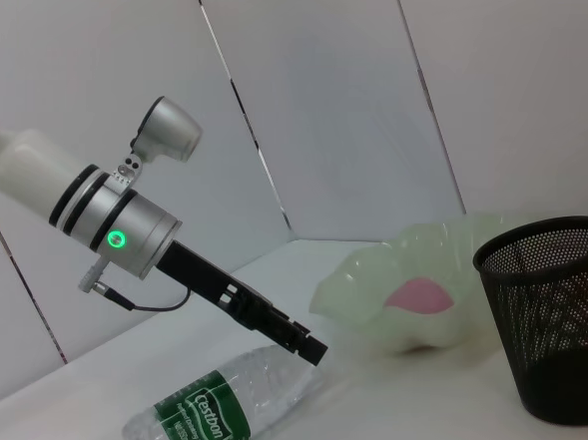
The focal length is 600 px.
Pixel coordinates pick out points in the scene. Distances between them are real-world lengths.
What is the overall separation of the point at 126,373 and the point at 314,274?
26.9 cm

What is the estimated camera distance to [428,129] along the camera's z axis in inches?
26.67

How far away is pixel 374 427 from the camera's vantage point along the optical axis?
43.5 centimetres

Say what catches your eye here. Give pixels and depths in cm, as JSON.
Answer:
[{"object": "plate", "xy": [352, 284], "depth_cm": 61.3}, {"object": "holder", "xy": [558, 322], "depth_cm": 34.6}, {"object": "bottle", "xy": [218, 417], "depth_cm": 45.9}]

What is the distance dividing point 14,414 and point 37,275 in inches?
7.58

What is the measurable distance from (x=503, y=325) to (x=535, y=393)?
4.6 cm

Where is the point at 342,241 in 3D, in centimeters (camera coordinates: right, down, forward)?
(7.5, 3.4, 92.1)

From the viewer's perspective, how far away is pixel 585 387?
351mm

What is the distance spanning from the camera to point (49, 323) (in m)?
0.859

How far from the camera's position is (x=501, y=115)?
23.27 inches

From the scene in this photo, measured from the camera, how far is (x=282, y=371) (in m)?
0.501

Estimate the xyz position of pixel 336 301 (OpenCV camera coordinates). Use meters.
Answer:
(0.041, 0.079, 0.577)

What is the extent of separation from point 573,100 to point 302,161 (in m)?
0.452

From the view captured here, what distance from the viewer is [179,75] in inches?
36.81

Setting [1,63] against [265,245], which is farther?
[265,245]

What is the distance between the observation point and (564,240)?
0.395 meters

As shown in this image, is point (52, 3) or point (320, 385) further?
point (52, 3)

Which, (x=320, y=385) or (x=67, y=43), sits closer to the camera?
(x=320, y=385)
